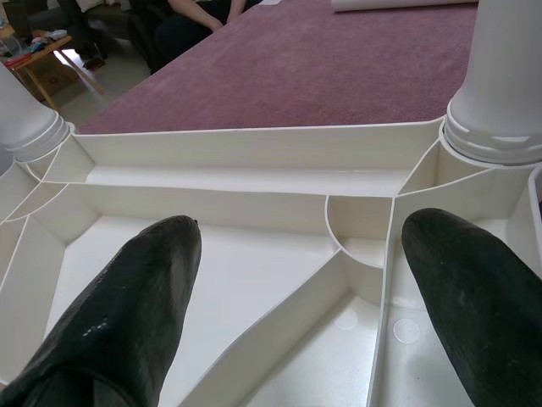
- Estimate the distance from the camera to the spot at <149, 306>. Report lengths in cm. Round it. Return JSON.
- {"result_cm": 6}
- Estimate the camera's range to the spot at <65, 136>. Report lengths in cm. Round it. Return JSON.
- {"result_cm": 30}
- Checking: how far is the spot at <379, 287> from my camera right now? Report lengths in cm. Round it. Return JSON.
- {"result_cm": 15}
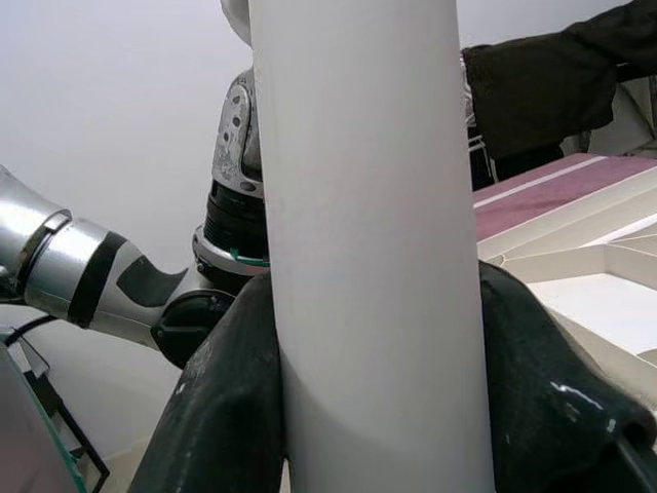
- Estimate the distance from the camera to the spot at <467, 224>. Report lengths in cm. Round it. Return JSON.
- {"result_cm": 7}
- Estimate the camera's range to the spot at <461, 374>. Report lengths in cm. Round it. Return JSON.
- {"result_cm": 6}
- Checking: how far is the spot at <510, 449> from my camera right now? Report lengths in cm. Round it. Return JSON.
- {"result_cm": 6}
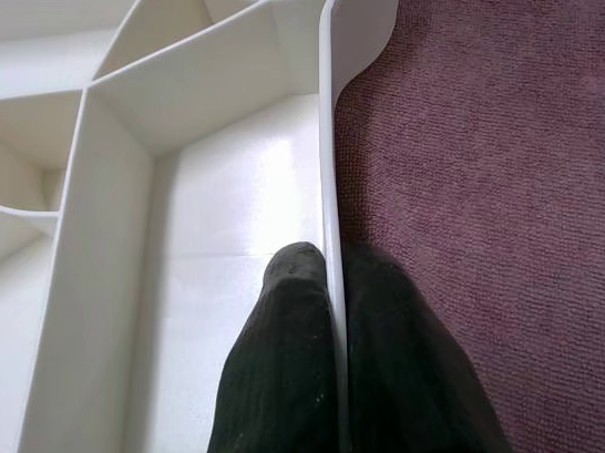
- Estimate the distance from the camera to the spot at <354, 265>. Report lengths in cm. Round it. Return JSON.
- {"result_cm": 8}
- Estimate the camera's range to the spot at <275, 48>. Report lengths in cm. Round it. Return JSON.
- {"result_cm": 12}
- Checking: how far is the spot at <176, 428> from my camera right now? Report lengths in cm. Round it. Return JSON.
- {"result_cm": 11}
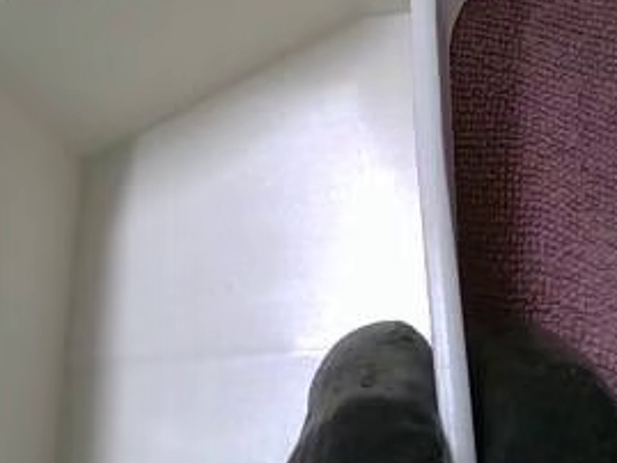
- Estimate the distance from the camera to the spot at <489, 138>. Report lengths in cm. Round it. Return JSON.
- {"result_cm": 13}
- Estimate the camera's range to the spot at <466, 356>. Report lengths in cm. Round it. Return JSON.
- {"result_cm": 8}
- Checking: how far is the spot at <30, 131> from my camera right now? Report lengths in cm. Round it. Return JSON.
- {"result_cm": 14}
